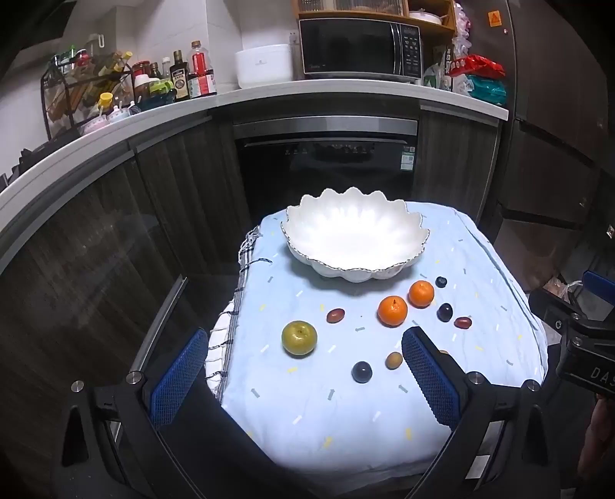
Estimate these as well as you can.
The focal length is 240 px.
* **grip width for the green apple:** 5 cm
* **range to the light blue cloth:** 25 cm
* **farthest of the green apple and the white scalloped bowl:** the white scalloped bowl
